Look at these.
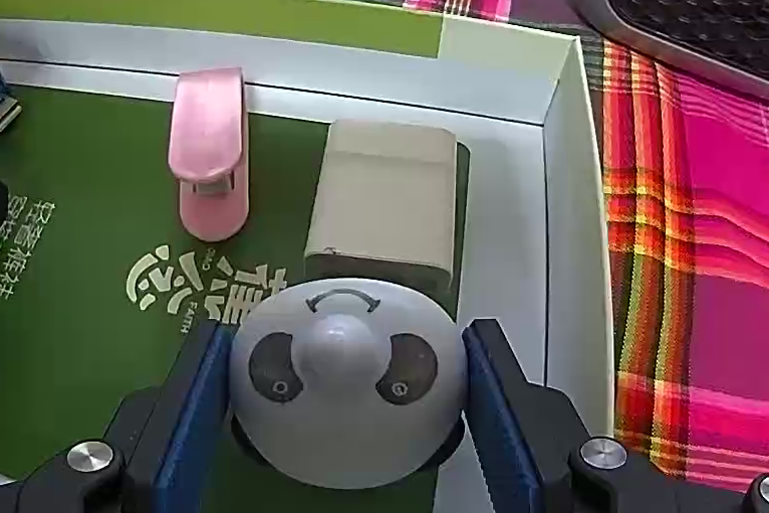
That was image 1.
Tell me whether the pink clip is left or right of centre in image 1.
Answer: left
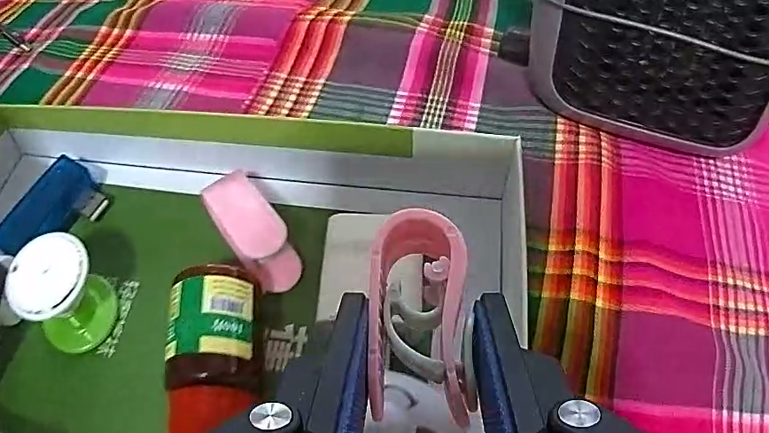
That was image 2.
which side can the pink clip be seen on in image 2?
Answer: left
